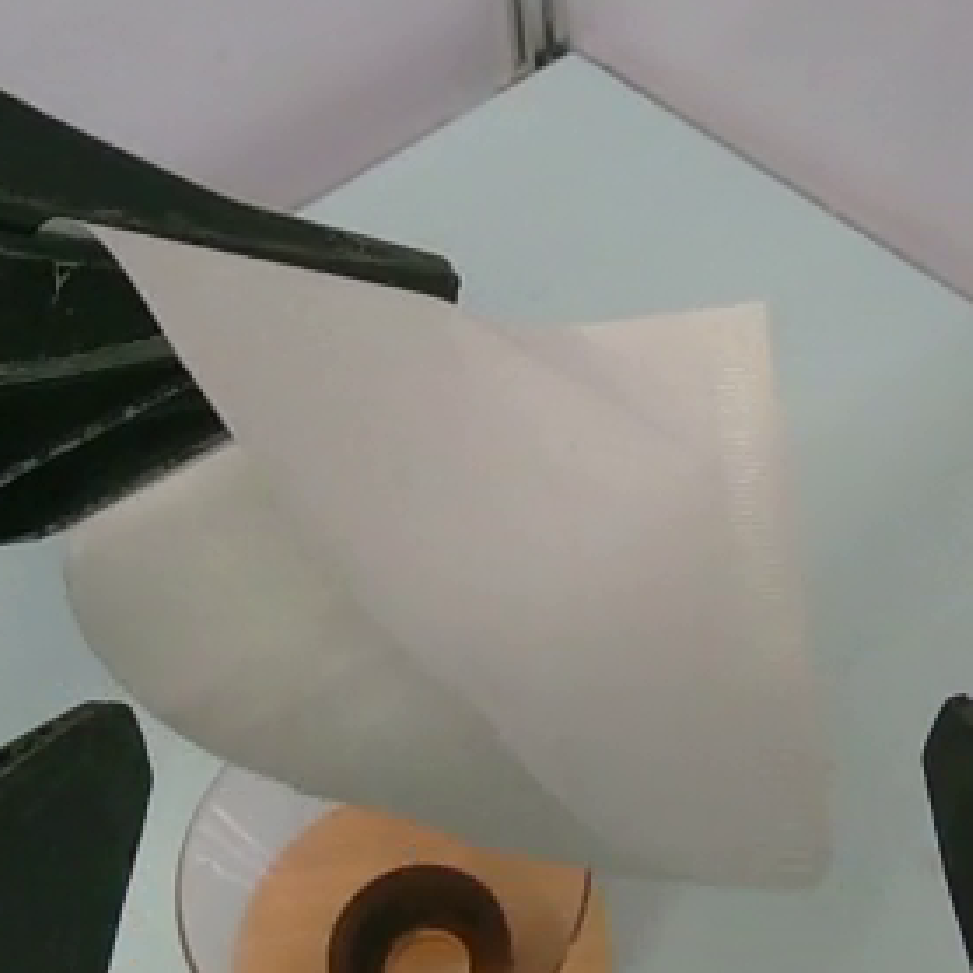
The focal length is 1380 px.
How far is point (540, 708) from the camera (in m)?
0.171
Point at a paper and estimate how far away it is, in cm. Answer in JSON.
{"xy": [477, 582], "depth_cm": 17.4}
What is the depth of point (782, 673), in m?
0.175
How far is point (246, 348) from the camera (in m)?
0.173
